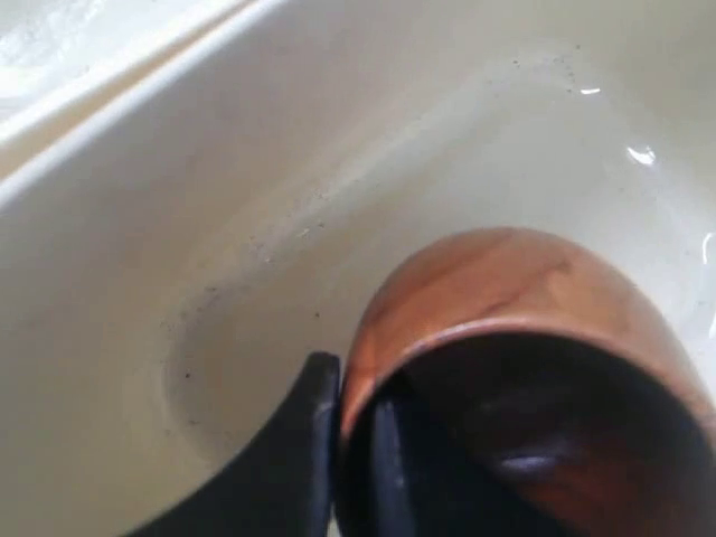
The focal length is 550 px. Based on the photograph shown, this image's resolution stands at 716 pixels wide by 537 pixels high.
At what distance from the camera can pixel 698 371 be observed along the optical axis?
0.218 m

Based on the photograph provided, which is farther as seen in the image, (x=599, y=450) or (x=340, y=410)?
(x=599, y=450)

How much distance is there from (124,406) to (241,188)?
0.087m

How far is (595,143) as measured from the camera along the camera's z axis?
0.223 m

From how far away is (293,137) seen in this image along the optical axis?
0.207m

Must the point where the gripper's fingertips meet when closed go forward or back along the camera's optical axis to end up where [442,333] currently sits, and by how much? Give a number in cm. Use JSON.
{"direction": "back", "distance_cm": 3.1}

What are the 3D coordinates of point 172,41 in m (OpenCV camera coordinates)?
(-0.067, -0.075, 0.204)

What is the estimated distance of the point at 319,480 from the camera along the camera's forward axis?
0.072m

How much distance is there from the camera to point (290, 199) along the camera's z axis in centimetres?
20.6

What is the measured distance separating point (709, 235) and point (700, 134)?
4.3 cm

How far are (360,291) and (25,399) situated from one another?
122 millimetres

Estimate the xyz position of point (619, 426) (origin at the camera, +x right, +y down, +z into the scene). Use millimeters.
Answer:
(59, 40, 124)

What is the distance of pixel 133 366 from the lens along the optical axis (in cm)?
19.6

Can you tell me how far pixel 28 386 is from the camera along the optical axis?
19.1 centimetres

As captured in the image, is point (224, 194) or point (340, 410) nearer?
point (340, 410)

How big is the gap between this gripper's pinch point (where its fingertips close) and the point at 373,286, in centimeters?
9.0

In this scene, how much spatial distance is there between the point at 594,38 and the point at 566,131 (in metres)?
0.036

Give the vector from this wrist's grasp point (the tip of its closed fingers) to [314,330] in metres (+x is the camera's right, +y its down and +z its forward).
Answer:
(-0.015, 0.000, 0.085)

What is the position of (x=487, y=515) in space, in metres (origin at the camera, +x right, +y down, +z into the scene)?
(0.015, 0.031, 0.063)

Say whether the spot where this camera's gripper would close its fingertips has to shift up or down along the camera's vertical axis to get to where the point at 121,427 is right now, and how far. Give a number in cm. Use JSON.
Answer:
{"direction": "down", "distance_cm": 3.2}

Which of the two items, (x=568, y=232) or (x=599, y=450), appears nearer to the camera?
(x=599, y=450)

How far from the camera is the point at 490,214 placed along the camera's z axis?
0.216 meters

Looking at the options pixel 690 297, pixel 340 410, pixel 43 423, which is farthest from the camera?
pixel 690 297

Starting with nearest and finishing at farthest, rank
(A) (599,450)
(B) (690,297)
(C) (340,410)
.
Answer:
(C) (340,410), (A) (599,450), (B) (690,297)

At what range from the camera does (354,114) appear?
0.210 metres

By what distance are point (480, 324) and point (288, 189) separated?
13.1 cm

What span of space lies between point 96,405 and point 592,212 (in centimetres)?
19.9
